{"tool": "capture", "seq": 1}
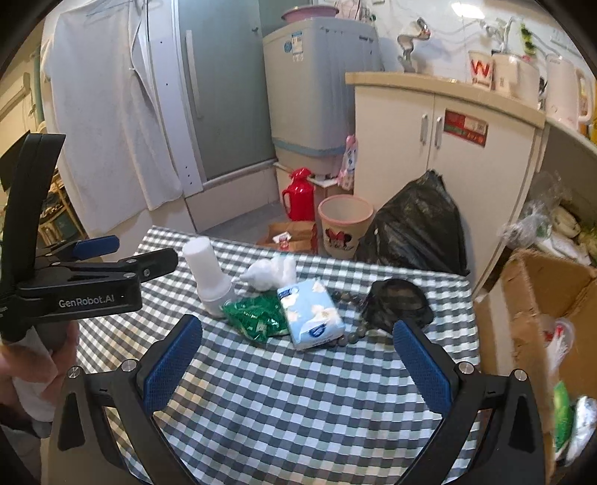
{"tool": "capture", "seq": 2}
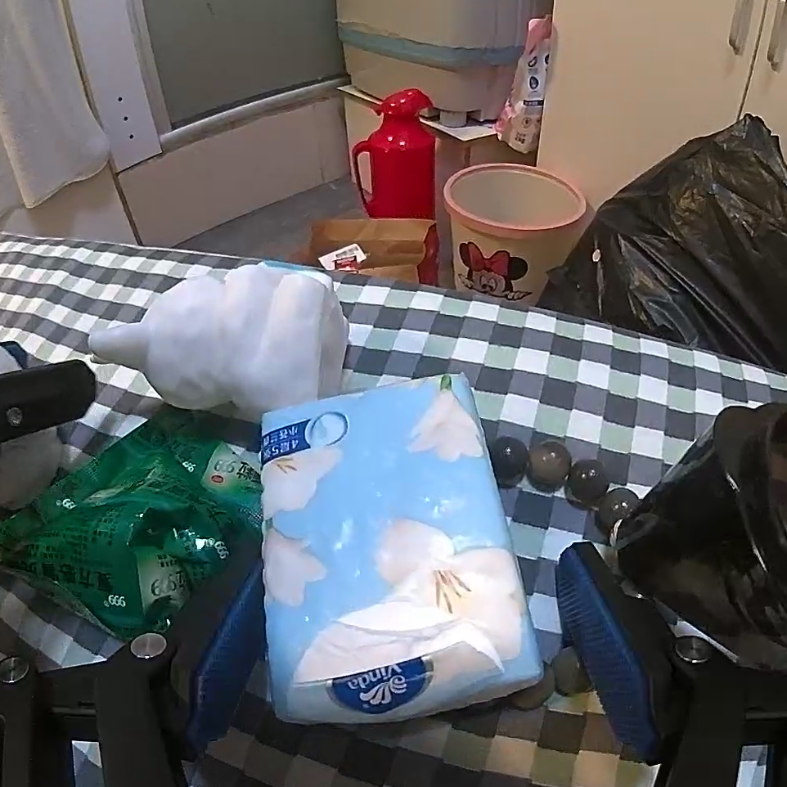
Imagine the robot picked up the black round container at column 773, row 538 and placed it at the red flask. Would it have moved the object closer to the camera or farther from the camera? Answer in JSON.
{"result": "farther"}
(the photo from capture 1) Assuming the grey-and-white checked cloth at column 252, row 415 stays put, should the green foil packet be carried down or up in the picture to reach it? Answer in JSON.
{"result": "down"}
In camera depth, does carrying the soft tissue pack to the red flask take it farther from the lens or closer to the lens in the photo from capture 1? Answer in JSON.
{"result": "farther"}
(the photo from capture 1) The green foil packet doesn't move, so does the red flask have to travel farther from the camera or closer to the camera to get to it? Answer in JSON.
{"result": "closer"}
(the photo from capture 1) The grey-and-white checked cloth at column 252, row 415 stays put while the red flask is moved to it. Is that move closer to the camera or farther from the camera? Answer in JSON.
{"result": "closer"}
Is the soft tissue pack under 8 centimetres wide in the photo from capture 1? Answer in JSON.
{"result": true}
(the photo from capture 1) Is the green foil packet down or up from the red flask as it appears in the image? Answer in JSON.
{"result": "down"}
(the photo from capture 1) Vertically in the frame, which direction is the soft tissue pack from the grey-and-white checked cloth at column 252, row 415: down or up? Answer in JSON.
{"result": "up"}
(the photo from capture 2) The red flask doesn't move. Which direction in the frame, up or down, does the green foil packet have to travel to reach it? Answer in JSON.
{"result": "up"}
